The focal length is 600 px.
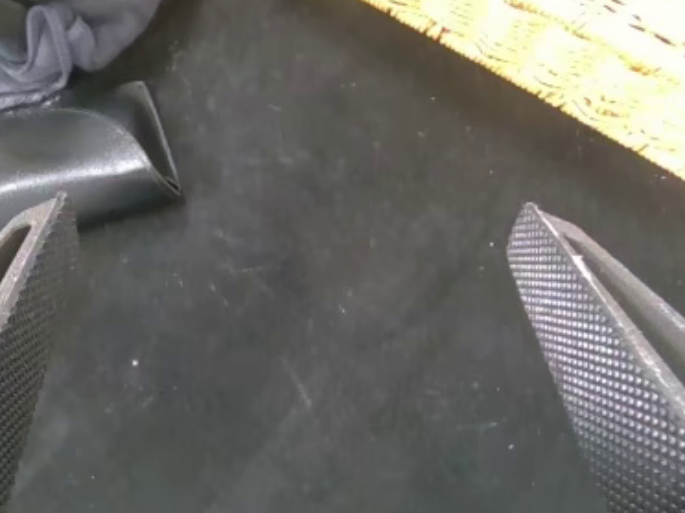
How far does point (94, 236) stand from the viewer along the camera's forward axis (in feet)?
1.00

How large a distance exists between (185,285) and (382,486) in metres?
0.13

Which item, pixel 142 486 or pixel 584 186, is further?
pixel 584 186

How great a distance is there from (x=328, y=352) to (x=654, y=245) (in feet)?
0.51

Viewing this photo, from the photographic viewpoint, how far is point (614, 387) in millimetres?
97

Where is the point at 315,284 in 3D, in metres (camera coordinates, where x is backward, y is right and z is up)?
(-0.294, -0.014, -0.013)

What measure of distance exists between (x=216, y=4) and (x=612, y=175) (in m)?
0.22

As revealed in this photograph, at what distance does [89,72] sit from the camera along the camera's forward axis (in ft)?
1.06

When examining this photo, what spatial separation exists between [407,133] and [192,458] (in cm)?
19.2

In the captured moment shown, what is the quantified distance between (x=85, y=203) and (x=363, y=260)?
0.460ft

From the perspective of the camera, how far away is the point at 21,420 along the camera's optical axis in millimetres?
94

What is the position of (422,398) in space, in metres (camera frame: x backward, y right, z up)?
(-0.282, 0.035, -0.065)

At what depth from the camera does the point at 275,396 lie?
0.28m

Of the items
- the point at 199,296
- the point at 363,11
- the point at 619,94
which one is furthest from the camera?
the point at 363,11

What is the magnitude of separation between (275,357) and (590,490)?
14.6cm

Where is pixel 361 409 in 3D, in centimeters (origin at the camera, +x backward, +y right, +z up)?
(-28.2, 0.8, -7.1)

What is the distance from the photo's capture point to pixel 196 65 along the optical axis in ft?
1.05

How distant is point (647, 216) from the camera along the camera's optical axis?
0.30 meters

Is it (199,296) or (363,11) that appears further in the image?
(363,11)

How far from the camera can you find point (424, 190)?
302 mm

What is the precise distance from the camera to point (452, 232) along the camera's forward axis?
29.8 centimetres

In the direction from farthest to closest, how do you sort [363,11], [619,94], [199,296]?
1. [363,11]
2. [199,296]
3. [619,94]

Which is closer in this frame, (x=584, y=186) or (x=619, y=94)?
(x=619, y=94)
